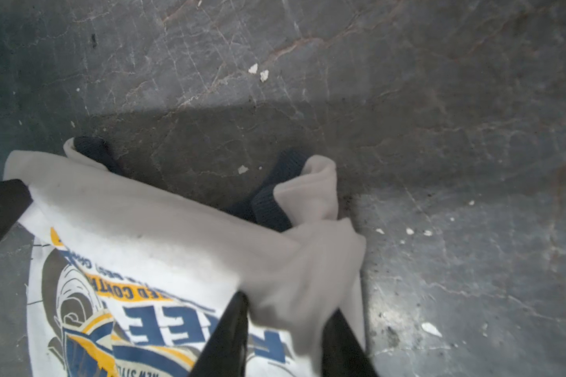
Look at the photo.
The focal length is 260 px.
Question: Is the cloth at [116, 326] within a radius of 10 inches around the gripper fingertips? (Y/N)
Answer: Y

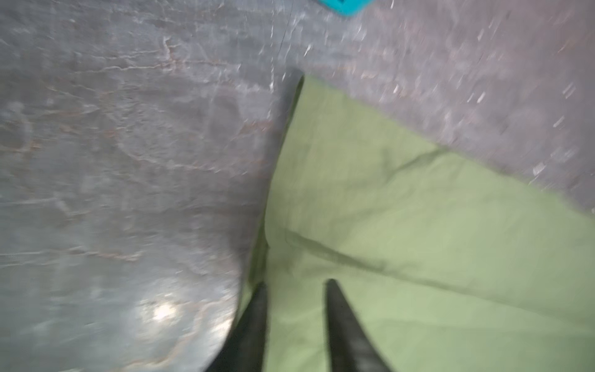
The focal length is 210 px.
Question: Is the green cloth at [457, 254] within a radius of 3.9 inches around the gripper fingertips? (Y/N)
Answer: N

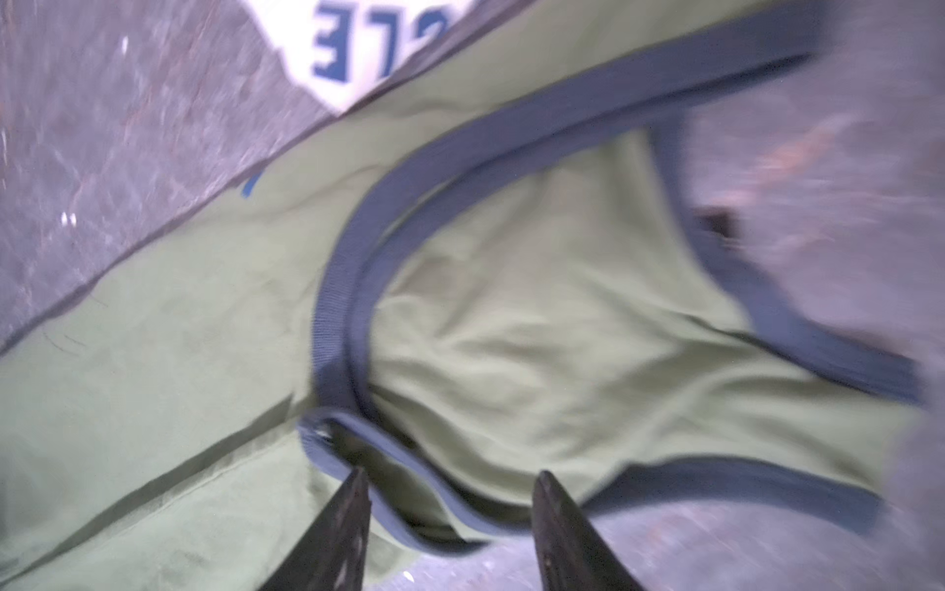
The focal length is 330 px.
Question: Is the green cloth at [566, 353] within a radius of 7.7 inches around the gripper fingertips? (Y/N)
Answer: Y

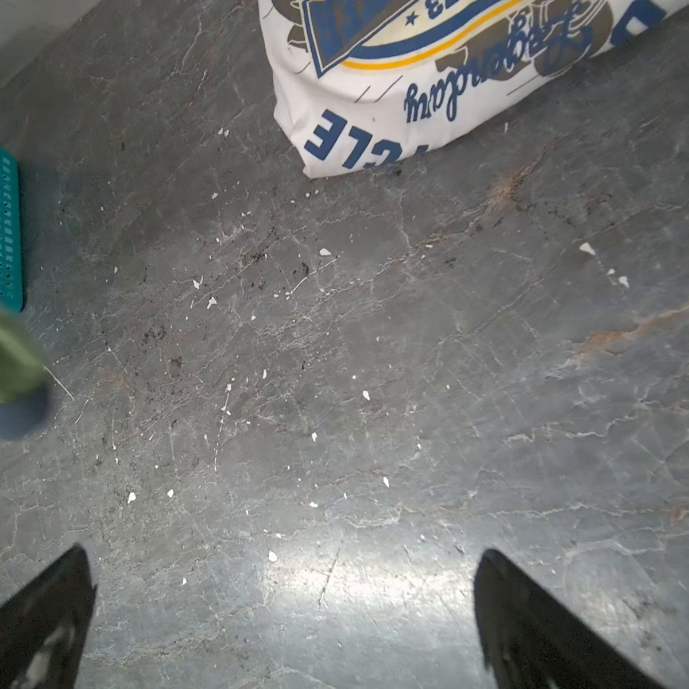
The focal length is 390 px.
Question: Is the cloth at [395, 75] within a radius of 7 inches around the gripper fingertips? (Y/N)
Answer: N

